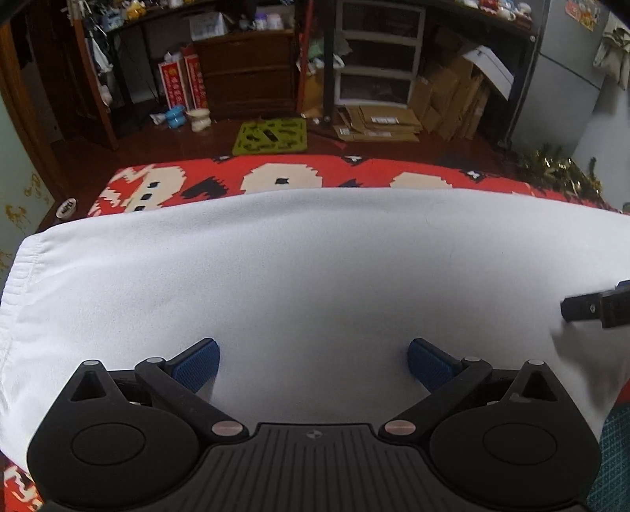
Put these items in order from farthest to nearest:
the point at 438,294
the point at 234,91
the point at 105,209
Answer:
1. the point at 234,91
2. the point at 105,209
3. the point at 438,294

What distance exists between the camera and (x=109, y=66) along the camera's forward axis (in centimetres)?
91.7

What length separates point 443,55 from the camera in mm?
1089

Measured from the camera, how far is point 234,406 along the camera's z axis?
12.5cm

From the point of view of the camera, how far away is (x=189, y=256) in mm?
170

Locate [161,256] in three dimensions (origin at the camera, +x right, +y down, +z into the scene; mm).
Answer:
(-98, -11, 168)

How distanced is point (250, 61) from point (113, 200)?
130.5 cm

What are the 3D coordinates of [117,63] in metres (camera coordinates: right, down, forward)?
(-1.163, -1.245, 1.077)

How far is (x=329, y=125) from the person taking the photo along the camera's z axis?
50.58 inches

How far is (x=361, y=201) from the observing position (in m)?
0.205

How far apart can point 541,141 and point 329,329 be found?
1.742 meters

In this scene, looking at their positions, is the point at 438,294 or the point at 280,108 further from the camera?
the point at 280,108

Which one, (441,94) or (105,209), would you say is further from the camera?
(441,94)

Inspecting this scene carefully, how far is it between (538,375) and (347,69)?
169.8 cm

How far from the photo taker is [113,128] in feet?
4.478

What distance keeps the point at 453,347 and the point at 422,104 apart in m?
1.536

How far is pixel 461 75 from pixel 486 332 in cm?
144.9

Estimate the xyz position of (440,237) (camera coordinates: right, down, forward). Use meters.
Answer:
(0.091, -0.027, 0.198)

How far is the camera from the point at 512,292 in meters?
0.173

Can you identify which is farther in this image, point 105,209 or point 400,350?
point 105,209

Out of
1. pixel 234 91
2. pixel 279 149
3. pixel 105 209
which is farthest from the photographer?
pixel 234 91

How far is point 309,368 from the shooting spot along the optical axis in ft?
0.458

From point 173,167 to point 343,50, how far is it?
4.474ft
